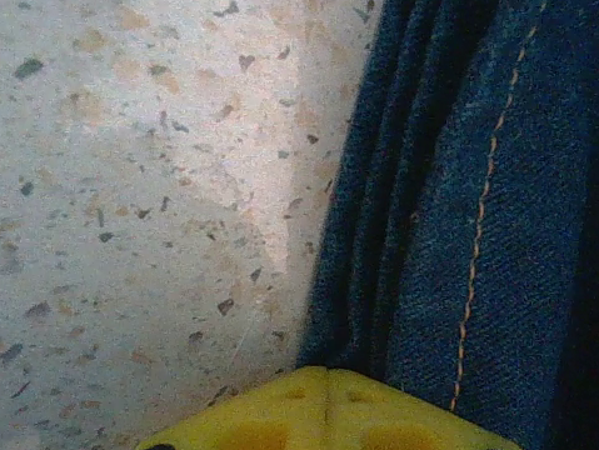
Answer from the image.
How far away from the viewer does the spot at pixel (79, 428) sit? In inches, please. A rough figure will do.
3

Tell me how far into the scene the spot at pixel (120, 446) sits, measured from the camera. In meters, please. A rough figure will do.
0.08

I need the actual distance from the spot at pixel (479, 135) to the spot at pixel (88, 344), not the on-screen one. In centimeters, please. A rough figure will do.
7

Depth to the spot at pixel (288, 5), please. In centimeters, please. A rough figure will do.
7

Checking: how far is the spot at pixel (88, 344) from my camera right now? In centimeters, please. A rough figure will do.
7

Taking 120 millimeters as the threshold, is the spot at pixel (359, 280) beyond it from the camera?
no

